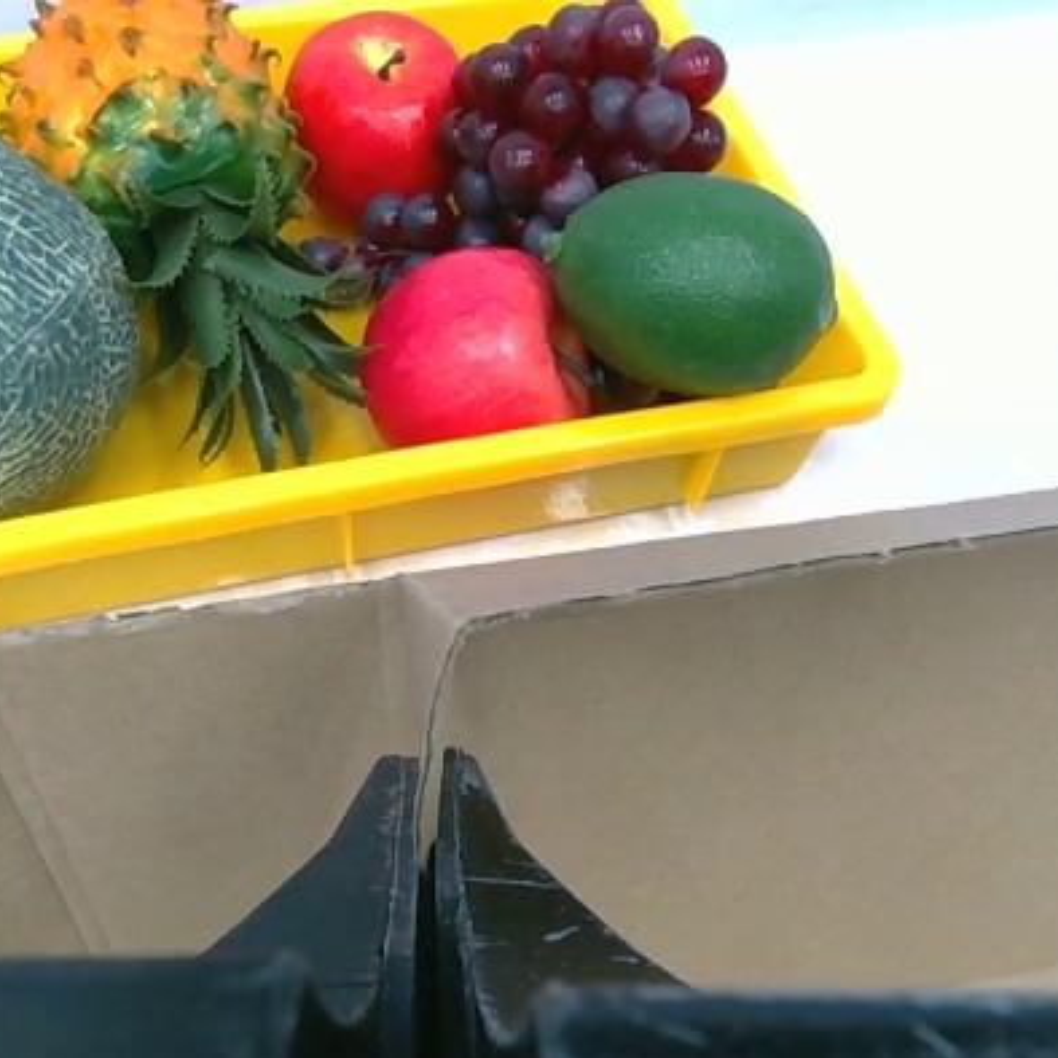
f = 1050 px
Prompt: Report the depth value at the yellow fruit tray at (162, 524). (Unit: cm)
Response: 29.9 cm

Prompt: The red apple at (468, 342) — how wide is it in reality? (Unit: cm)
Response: 6.6 cm

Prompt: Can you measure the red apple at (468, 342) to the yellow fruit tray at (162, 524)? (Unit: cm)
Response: 10.7 cm

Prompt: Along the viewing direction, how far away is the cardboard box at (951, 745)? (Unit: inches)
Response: 7.6 in

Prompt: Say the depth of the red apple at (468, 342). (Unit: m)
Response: 0.319 m

